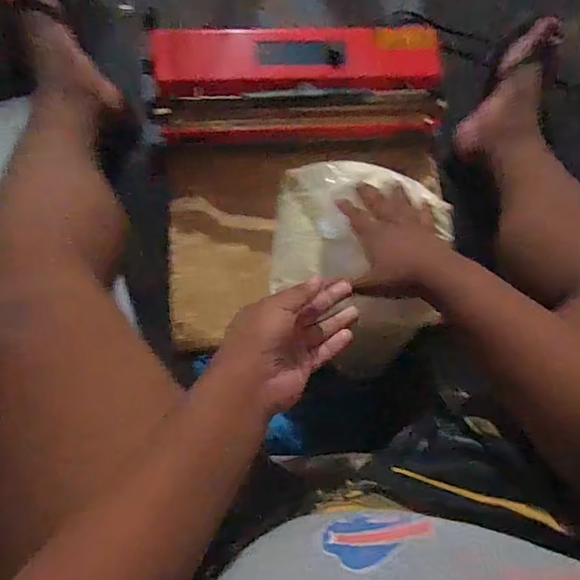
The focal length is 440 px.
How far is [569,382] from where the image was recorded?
380 mm

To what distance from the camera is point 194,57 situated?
61.6 centimetres

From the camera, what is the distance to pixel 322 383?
2.194 ft

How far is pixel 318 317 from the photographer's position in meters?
0.443

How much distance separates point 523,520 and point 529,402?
10.3 cm

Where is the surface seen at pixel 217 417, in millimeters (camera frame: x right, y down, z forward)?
(-54, 95, 330)

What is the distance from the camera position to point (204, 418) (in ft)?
1.073

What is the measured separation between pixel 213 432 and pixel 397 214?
336mm

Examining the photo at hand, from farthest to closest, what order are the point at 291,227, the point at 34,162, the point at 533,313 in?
the point at 291,227, the point at 34,162, the point at 533,313

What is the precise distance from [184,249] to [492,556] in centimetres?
54.4

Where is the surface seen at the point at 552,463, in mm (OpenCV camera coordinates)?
(226, 150, 383)

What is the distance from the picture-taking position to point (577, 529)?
0.359 metres

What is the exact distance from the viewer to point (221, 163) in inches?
28.00

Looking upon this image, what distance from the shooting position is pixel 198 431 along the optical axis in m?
0.327

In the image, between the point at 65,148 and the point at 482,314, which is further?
the point at 65,148

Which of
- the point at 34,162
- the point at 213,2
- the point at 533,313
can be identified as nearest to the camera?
the point at 533,313

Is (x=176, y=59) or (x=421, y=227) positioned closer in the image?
(x=421, y=227)

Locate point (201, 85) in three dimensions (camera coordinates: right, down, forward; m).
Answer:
(-0.126, -0.289, 0.628)

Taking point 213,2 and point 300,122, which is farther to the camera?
point 213,2

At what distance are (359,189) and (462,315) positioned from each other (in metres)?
0.202

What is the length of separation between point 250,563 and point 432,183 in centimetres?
60.8

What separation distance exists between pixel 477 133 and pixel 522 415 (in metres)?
0.504

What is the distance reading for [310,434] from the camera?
26.13 inches
